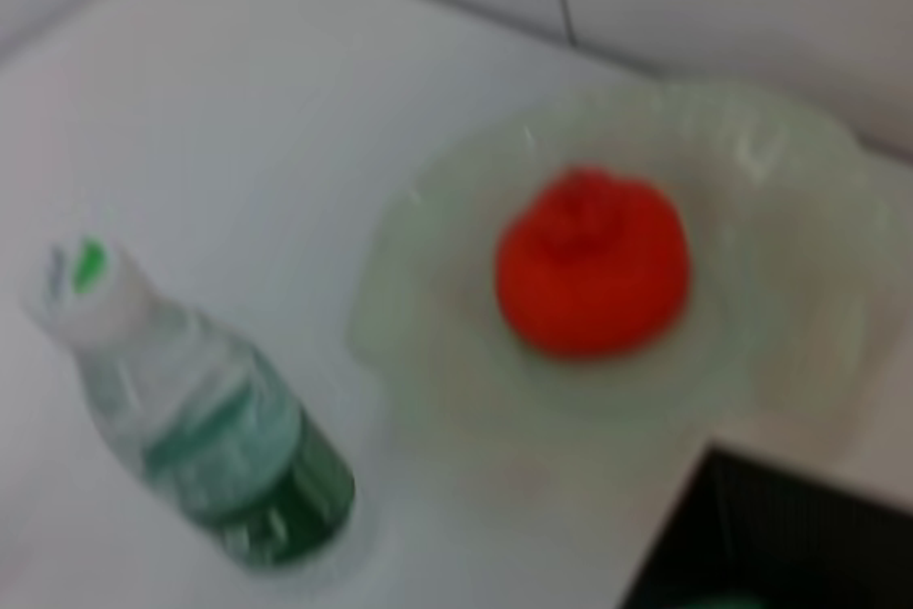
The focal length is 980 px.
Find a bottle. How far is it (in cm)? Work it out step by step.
Position in the image: (195, 412)
Edges: (129, 469), (241, 337)
Size in pixels = sqrt((241 - 129)^2 + (469 - 337)^2) = 173 px
Actual size ≈ 6.0 cm
Distance = focal length * actual size / size in pixels = 980 * 6.0 / 173 = 34.0 cm
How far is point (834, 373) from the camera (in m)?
0.38
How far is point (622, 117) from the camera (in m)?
0.44
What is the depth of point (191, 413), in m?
0.31
